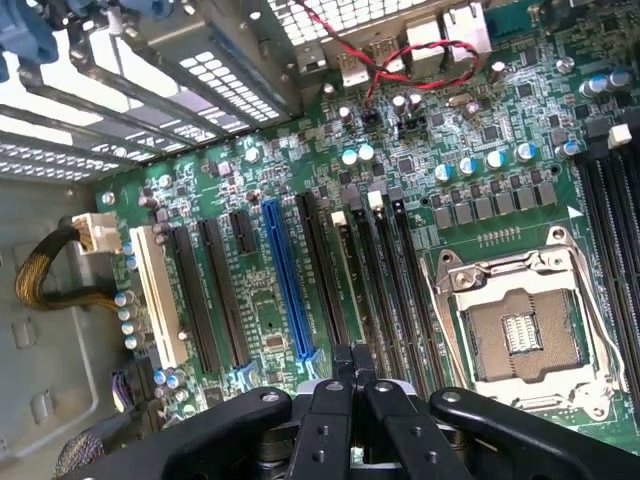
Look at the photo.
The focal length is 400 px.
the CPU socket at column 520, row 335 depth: 20.5 cm
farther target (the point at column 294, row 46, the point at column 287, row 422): The point at column 294, row 46
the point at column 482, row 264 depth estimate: 20.5 cm
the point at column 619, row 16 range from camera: 19.1 cm
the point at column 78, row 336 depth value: 22.6 cm
